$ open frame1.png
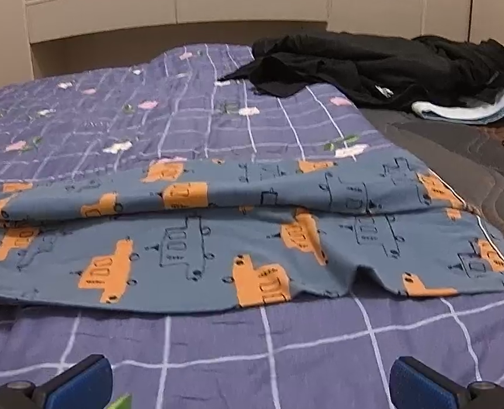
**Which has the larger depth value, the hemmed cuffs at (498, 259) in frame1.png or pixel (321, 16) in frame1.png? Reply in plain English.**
I'd go with pixel (321, 16) in frame1.png.

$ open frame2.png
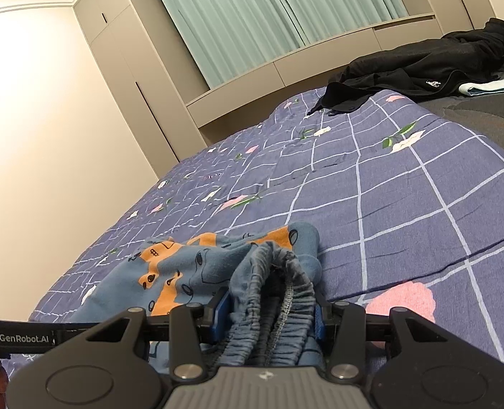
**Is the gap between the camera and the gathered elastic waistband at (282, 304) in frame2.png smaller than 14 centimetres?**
Yes

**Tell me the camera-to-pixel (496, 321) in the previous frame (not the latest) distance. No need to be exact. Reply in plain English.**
It's roughly 27 centimetres from the lens.

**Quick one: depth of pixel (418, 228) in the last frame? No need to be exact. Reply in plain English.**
About 16 centimetres.

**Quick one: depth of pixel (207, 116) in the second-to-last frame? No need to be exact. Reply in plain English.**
The camera is 74 centimetres from pixel (207, 116) in the second-to-last frame.

